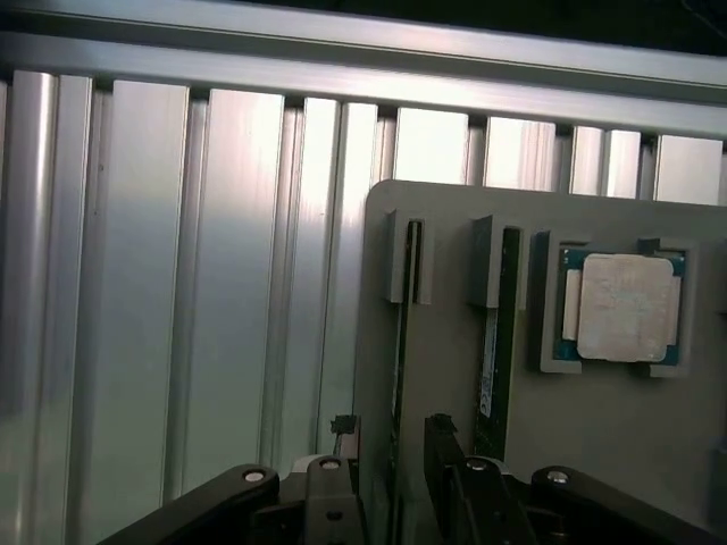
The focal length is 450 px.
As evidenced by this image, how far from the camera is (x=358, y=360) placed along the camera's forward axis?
0.19m

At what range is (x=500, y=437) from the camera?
0.17 meters

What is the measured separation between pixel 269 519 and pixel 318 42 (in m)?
0.18

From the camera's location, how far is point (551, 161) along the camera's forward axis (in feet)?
0.65

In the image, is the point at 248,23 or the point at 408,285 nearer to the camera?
the point at 408,285

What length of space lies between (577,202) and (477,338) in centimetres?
7.4

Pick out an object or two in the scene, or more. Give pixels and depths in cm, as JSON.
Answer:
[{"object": "square processor chip", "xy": [625, 307], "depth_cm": 18.0}, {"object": "grey holder", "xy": [636, 437], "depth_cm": 19.5}, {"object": "ram", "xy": [400, 330], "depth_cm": 17.4}]

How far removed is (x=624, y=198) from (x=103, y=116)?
23.0 centimetres

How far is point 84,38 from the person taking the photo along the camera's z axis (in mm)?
186

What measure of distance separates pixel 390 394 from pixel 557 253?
90mm

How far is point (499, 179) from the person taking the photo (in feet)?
0.64

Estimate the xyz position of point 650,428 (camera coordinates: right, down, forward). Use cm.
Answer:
(12.7, 6.7, 19.6)

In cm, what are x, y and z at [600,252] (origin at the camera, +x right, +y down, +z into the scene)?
(9.7, -1.0, 18.1)

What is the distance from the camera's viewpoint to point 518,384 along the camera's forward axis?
0.19m

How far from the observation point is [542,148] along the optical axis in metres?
0.20

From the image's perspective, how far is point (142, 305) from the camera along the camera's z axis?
0.19 m

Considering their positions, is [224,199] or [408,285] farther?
[224,199]
